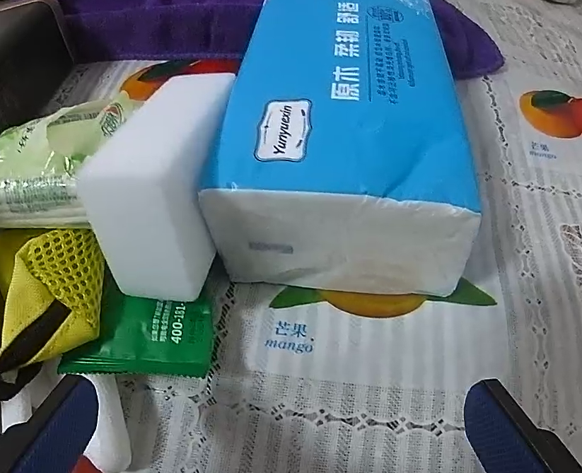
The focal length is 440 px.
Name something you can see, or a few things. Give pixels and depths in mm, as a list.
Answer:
- green packet [148,333]: 141 mm
- blue tissue pack [341,128]: 134 mm
- white sponge block [159,191]: 113 mm

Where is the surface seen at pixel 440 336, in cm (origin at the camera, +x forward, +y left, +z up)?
(15.2, -5.6, -3.7)

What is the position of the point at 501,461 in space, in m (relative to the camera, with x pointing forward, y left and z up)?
(0.081, -0.048, -0.050)

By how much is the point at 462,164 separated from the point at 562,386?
94 mm

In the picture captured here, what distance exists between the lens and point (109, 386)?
0.139 m

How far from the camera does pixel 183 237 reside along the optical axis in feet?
0.417

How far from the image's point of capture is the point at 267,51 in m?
0.166

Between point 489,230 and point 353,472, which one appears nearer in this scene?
point 353,472

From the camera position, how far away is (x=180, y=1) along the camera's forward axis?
31.5cm

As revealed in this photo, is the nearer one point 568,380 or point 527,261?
point 568,380

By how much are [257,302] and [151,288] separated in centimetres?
4.2

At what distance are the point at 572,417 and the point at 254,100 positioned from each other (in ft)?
0.545

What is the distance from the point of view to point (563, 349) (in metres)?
0.144

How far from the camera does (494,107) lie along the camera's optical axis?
0.228 meters

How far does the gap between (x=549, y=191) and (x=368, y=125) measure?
0.396 ft

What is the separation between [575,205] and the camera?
18.6 centimetres

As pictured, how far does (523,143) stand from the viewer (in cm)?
21.1

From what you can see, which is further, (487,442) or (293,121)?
(293,121)
